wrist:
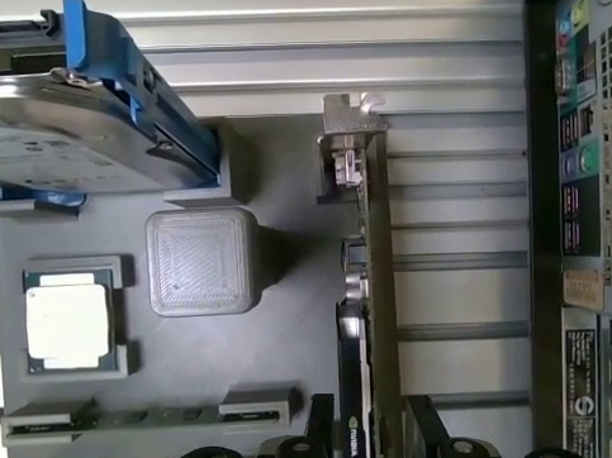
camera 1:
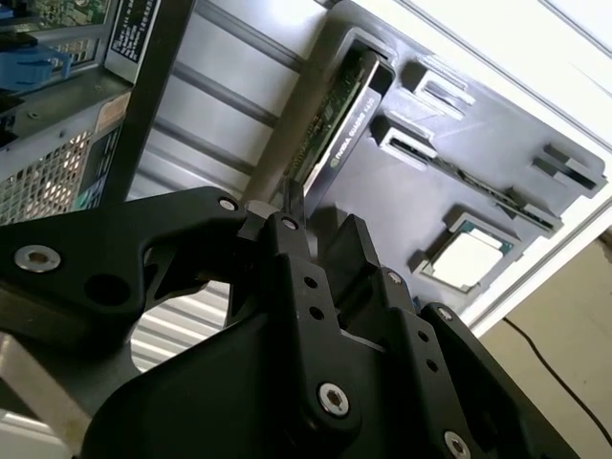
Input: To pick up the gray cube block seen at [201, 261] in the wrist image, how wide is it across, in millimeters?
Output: Approx. 30mm.
